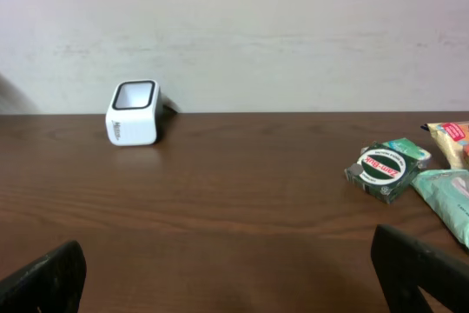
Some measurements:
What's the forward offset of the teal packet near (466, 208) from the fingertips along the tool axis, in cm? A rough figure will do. about 17 cm
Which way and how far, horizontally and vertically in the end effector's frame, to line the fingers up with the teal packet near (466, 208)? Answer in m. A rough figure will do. right 0.25 m / down 0.10 m
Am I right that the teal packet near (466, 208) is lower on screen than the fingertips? no
